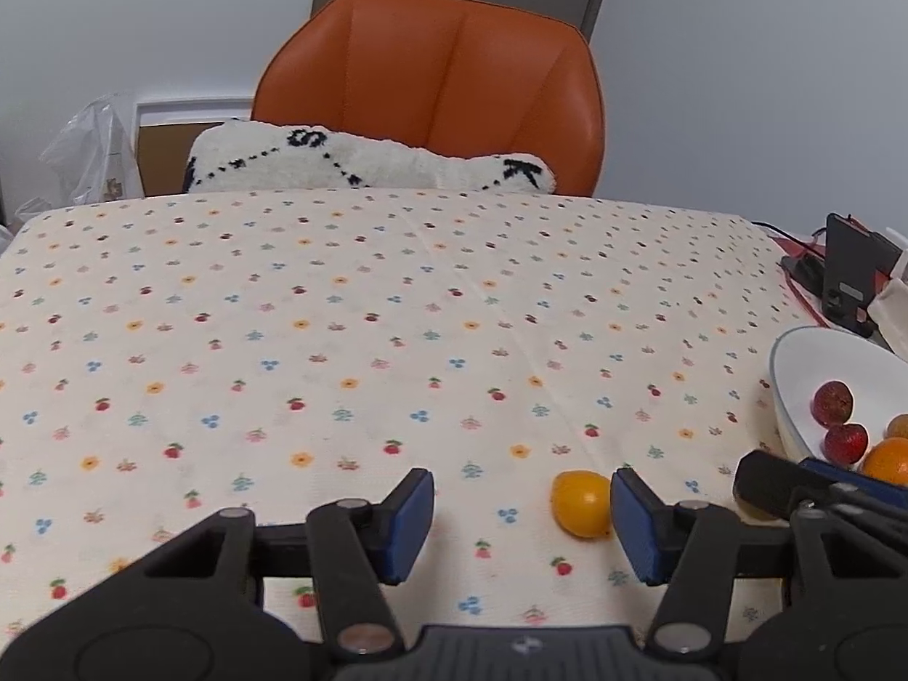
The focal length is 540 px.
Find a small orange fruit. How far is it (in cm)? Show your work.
Position in the image: (580, 505)
Endpoints: (579, 470), (581, 539)
Size in pixels = sqrt((581 - 579)^2 + (539 - 470)^2) = 69 px
Real size ≈ 2.6 cm
Distance = focal length * real size / size in pixels = 540 * 2.6 / 69 = 20.3 cm
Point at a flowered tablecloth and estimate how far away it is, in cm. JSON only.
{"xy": [312, 317], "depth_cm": 25.8}
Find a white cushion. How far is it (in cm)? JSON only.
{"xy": [370, 160], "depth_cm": 61.0}
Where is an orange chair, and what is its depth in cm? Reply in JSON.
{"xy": [443, 78], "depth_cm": 68.3}
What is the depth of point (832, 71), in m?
0.874
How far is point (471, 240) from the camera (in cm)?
36.6
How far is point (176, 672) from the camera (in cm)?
4.5
